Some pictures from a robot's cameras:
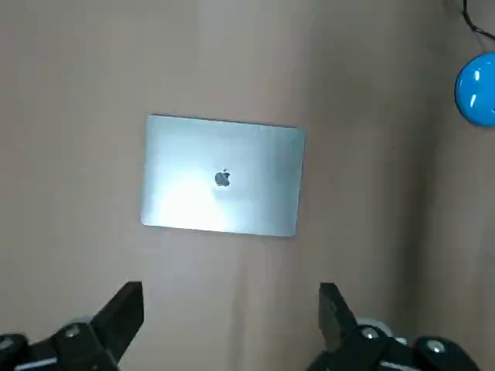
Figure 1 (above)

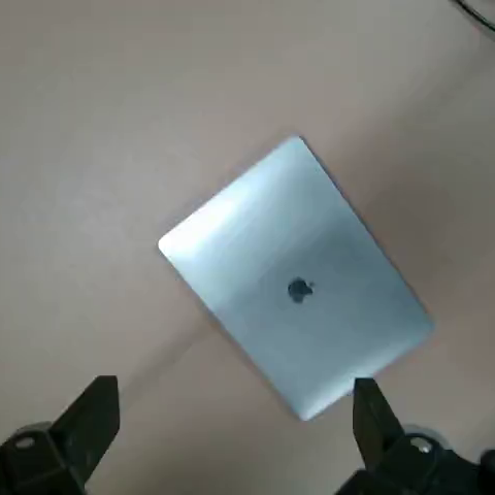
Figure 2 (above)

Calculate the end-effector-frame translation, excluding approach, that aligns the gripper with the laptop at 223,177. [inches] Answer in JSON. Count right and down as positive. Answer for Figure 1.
{"right_in": -1.9, "down_in": -0.8}
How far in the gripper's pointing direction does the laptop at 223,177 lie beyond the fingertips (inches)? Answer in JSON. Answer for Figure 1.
{"result_in": 17.2}
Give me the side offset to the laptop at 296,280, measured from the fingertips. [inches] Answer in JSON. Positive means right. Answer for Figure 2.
{"right_in": 1.9}
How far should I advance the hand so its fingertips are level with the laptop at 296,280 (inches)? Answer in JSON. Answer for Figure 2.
{"result_in": 13.6}
